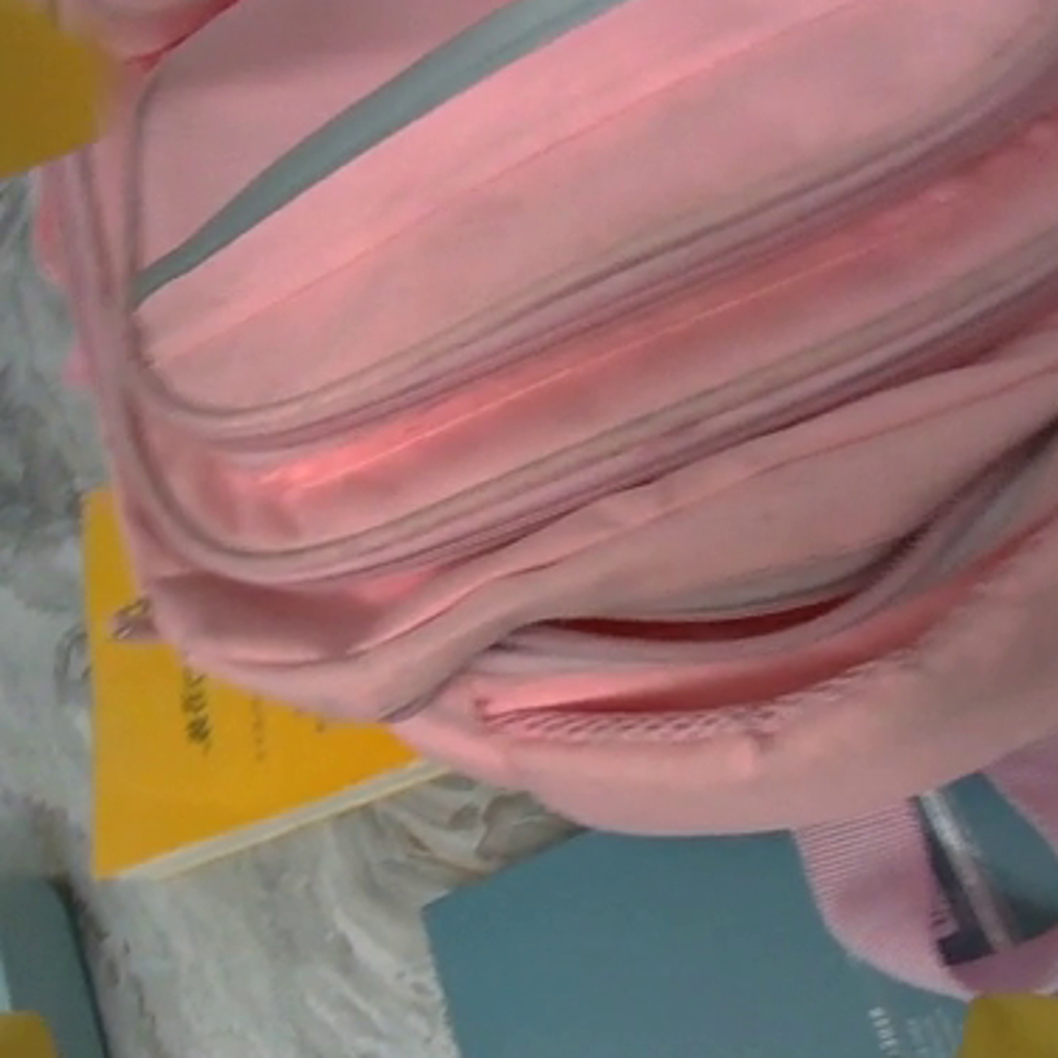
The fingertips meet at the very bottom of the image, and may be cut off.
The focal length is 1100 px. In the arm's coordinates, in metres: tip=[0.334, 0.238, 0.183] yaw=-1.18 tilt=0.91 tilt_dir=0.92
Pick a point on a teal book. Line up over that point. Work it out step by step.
Teal book: at (772, 1050)
Spot straight below the gripper: (923, 1000)
Offset right in the picture ~ -0.031 m
Offset up in the picture ~ -0.010 m
Picture right, in the arm's axes = (cos(yaw), sin(yaw)) = (cos(-1.18), sin(-1.18)) = (0.381, -0.925)
Picture up, in the arm's axes = (-sin(yaw), cos(yaw)) = (0.925, 0.381)
Move = offset right * picture right + offset up * picture up = -0.031 * (0.381, -0.925) + (-0.010) * (0.925, 0.381) = (-0.021, 0.025) m
New position = tip + move = (0.334, 0.238) + (-0.021, 0.025) = (0.313, 0.263) m
Length of the move = sqrt((-0.021)**2 + 0.025**2) = 0.033 m
Lined up to begin with (within 0.02 m)? 0.033 >= 0.02, so no
